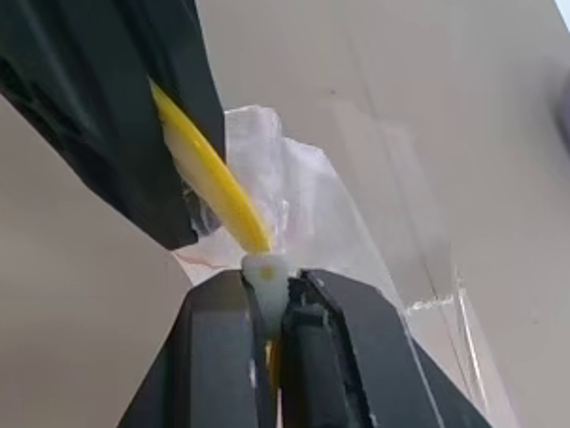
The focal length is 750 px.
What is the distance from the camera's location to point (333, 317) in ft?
0.274

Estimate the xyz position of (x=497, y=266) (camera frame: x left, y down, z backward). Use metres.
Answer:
(-0.101, 0.026, -0.370)

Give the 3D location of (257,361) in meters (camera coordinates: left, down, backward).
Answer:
(0.003, 0.015, -0.076)

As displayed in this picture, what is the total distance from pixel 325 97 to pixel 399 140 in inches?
2.07

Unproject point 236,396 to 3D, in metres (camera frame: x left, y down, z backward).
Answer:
(0.004, 0.017, -0.069)

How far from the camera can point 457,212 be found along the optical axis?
36.3 centimetres

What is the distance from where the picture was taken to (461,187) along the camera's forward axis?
0.379 m

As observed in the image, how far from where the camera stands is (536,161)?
0.482 m

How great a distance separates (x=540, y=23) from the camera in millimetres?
648

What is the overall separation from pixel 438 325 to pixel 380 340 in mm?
236

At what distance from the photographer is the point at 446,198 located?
0.360 m

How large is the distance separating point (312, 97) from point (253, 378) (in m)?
0.244

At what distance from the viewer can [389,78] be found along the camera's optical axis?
37.3 centimetres

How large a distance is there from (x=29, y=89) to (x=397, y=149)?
0.816ft

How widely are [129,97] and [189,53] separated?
0.039ft

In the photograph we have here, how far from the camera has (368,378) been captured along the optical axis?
71 mm

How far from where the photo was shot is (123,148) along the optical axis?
0.364 ft

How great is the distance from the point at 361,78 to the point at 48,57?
255mm
